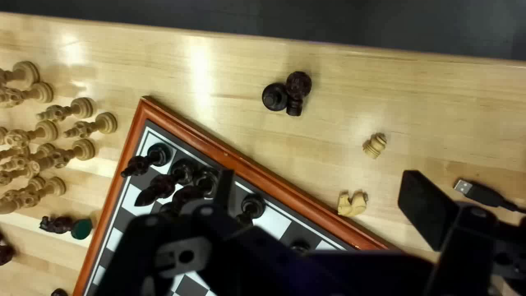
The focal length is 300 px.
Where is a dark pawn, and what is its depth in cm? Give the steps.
Pixel: (158, 157)
Edge pixels: (123, 170), (170, 149)
Apparent size = √((170 - 123)² + (170 - 149)²) = 51 px
Actual size ≈ 5.8 cm
Distance = focal length × actual size / apparent size = 300 × 5.8 / 51 = 34.1 cm
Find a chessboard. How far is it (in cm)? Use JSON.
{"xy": [296, 219], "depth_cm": 33.6}
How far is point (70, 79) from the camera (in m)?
0.391
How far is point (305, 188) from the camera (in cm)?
34.3
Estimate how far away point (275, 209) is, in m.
0.340
